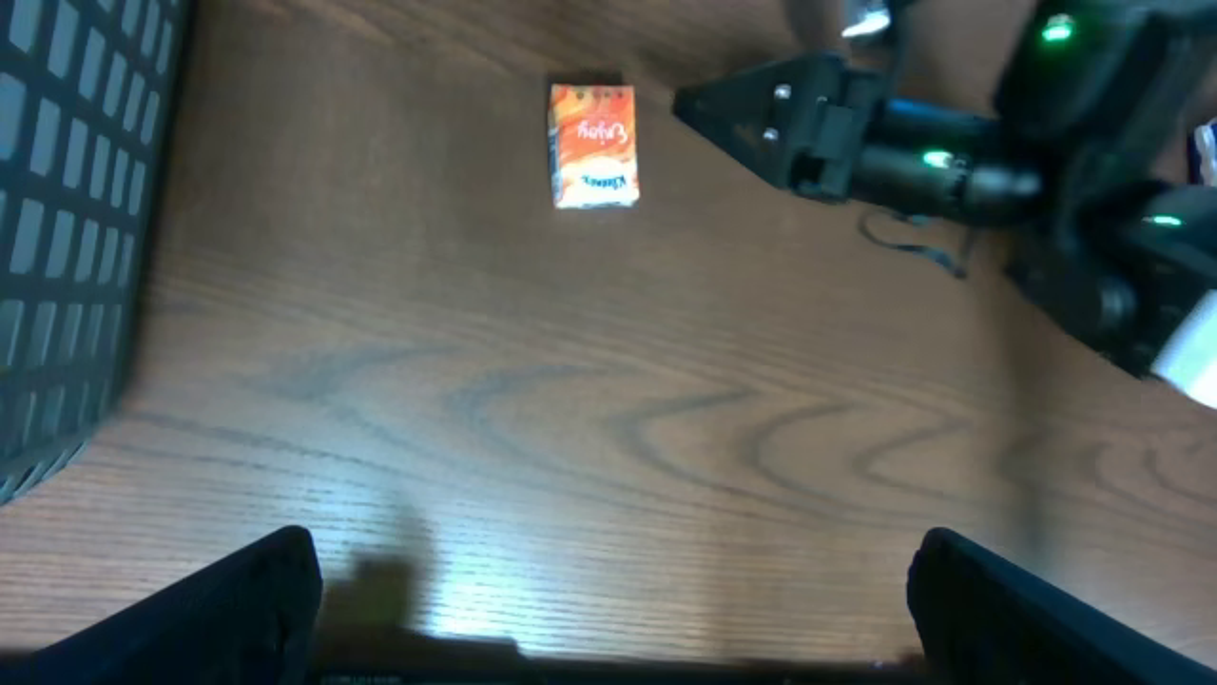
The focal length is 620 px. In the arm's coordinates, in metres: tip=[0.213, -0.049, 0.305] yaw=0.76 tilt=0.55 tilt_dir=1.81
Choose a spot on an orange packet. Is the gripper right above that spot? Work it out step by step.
Orange packet: pixel (594, 153)
Where the gripper would land: (467, 399)
Offset right in the picture ≈ 0.074 m
Offset up in the picture ≈ 0.157 m
Picture right, in the arm's axes = (cos(yaw), sin(yaw)) = (cos(0.76), sin(0.76)) = (0.725, 0.689)
Picture up, in the arm's axes = (-sin(yaw), cos(yaw)) = (-0.689, 0.725)
Move = offset right × picture right + offset up × picture up = 0.074 × (0.725, 0.689) + 0.157 × (-0.689, 0.725) = (-0.055, 0.165) m
Target = tip + move = (0.213, -0.049) + (-0.055, 0.165) = (0.158, 0.116) m
Distance to move = √((-0.055)² + 0.165²) = 0.174 m
Lined up (within 0.02 m)? 0.174 ≥ 0.02, so no
